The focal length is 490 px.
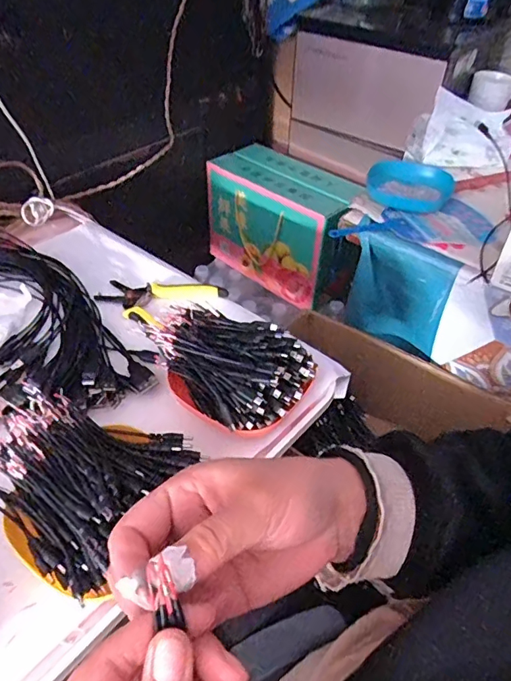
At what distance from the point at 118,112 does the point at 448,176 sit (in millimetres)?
588

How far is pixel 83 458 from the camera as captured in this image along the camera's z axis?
39.7cm

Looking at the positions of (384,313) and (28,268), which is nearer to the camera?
(28,268)

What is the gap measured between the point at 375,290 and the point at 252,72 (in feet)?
1.76

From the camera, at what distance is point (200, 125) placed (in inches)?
39.71

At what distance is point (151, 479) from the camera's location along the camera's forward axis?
39.0cm

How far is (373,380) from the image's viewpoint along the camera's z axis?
86.8 cm

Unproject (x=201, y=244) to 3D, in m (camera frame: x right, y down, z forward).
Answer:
(-0.132, -0.236, 1.193)

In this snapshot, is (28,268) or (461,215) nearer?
(28,268)

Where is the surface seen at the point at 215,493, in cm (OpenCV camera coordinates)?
(-2.0, 7.8, 24.6)

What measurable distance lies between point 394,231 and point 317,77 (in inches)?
16.34

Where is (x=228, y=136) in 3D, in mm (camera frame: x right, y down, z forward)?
(-57, -436, 1034)

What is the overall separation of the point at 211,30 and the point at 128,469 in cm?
84.9

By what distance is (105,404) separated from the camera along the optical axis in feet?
1.65

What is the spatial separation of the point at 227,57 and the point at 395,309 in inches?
23.53

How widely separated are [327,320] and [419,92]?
0.41 metres

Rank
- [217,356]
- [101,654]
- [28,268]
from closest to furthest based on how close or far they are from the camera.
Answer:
1. [101,654]
2. [217,356]
3. [28,268]

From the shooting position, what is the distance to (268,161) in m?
1.05

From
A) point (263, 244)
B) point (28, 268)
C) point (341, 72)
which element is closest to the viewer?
point (28, 268)

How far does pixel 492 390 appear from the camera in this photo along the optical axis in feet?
2.46

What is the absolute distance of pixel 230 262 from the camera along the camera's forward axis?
1170 millimetres

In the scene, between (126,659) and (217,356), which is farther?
(217,356)

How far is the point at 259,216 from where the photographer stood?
1002 mm
